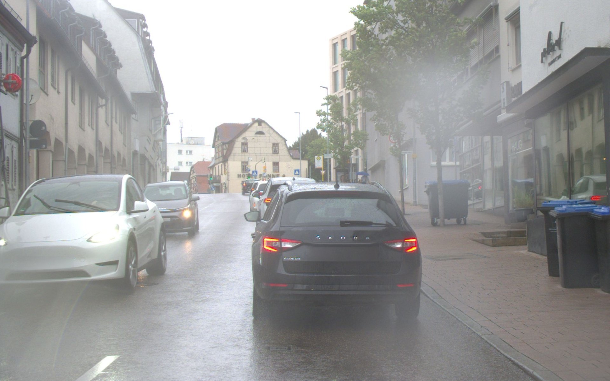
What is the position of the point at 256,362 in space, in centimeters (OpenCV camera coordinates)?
(-40, 152, 944)

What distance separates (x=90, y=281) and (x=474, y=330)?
5704 millimetres

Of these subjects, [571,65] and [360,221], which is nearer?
[360,221]

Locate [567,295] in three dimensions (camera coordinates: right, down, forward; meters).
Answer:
(3.28, 1.34, 13.49)

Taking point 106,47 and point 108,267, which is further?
point 106,47

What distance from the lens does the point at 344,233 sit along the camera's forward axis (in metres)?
10.5

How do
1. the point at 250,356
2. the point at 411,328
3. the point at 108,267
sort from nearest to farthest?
the point at 250,356 → the point at 411,328 → the point at 108,267

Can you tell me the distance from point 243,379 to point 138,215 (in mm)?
7084

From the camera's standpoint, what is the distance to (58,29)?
40.9 metres

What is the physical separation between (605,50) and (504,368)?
7.03 metres

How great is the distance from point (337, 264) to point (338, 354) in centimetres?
87

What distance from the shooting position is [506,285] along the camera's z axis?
14553 mm

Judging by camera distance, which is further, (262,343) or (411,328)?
(411,328)

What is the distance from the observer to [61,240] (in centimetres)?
1403

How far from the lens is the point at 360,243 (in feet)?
34.3

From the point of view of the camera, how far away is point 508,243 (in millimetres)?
22741

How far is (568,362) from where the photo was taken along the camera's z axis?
28.8 ft

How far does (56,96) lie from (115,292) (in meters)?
27.1

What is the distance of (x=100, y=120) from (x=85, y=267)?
40270mm

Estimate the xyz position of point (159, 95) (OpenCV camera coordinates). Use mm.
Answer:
(-10007, -6373, 76201)

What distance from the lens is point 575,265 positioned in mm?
13942

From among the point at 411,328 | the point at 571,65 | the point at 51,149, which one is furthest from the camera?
the point at 51,149

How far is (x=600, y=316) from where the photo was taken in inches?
456
